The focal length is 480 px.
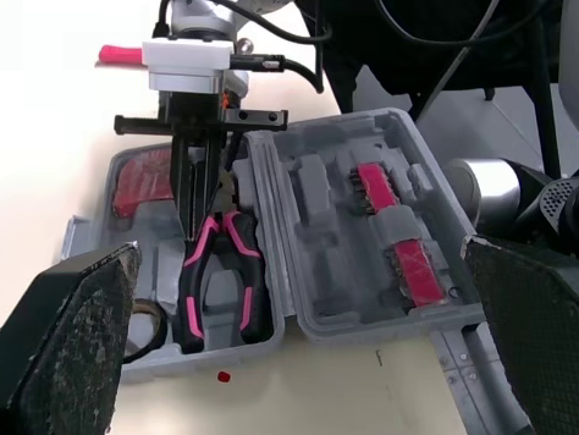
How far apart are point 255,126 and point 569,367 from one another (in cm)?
26.3

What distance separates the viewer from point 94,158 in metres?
0.398

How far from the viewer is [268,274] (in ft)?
0.945

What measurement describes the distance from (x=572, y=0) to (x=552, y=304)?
33.0cm

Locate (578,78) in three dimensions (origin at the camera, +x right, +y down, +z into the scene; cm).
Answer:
(19.8, -9.5, 33.8)

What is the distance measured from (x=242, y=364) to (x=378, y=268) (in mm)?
97

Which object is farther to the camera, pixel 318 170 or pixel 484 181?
pixel 484 181

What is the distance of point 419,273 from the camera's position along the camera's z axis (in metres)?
0.283

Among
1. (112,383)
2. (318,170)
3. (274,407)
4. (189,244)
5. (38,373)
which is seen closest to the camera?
(38,373)

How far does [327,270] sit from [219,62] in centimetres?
13.6

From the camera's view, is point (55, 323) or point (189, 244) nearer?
point (55, 323)

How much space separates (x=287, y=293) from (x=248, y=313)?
2.7cm

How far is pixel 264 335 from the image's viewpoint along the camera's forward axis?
0.268 meters

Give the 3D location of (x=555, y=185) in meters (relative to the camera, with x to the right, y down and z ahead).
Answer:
(0.212, -0.026, 0.395)

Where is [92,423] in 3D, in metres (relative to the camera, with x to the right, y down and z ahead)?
(-0.030, 0.032, 0.072)

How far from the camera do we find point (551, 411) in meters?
0.077

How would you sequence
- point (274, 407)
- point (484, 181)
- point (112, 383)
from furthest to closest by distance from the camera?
point (484, 181), point (274, 407), point (112, 383)

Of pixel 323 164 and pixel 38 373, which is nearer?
pixel 38 373

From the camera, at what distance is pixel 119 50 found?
515 millimetres

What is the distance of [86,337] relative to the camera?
7.1cm

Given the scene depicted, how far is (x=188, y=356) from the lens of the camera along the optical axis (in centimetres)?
25.6

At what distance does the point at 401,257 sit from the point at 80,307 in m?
0.240

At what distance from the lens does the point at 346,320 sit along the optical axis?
269 mm
